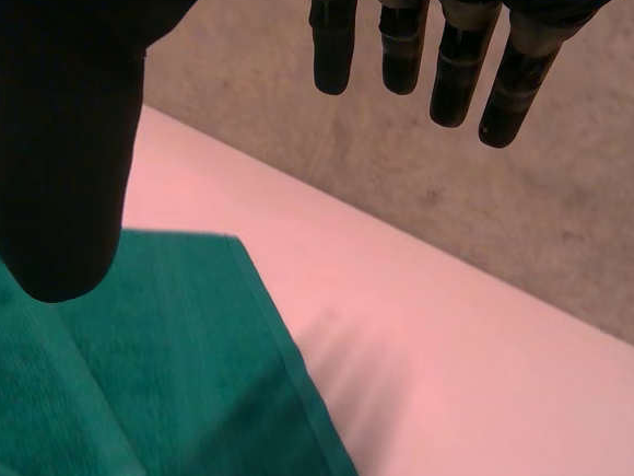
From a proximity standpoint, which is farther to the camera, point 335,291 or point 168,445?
point 335,291

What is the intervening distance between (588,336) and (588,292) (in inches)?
2.83

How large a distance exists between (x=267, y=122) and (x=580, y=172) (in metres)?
0.503

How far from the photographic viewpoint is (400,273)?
560mm

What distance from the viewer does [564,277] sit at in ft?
2.121

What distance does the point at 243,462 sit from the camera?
24.2 cm

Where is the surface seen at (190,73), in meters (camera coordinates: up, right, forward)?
(0.307, -0.236, 0.806)

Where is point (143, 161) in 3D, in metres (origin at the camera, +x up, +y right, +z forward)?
(0.104, -0.236, 0.584)

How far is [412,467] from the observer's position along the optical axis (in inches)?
11.02

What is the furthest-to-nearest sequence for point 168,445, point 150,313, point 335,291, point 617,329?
point 617,329 → point 335,291 → point 150,313 → point 168,445

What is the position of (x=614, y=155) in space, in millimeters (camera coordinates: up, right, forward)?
(112, 406, 583)

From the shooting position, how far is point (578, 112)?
586 mm

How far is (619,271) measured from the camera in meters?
0.617

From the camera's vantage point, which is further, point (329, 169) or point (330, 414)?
point (329, 169)

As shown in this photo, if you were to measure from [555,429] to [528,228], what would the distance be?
34.7 cm

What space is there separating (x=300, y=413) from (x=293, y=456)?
0.112 ft

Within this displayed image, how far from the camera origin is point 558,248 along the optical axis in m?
0.641

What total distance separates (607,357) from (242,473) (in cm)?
53.6

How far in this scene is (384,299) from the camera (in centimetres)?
47.6

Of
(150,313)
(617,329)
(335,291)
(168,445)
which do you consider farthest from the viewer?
(617,329)

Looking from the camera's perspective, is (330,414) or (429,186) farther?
(429,186)

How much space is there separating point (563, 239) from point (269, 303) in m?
0.480

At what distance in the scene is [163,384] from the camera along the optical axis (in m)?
0.271
